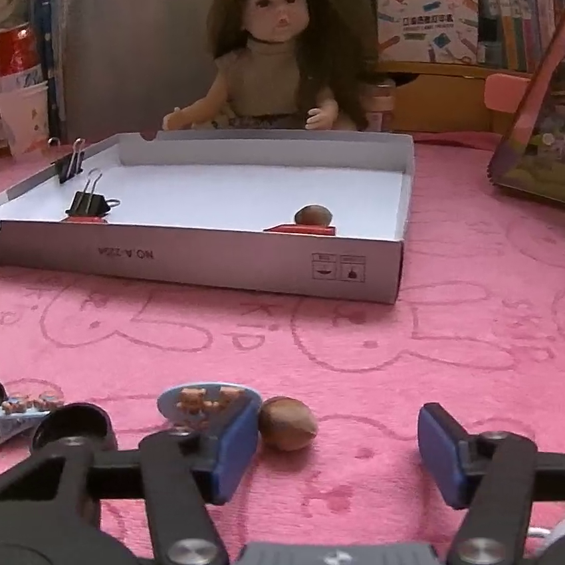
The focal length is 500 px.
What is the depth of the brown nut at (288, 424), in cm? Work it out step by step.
Actual size ~ 1.9 cm
Edge pixels: (288, 397), (288, 452)
Apparent size = 452 - 397 = 55 px
Depth = focal length * actual size / apparent size = 500 * 1.9 / 55 = 17.3 cm
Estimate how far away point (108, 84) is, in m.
0.559
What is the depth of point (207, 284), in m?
0.260
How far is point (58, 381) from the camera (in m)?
0.193
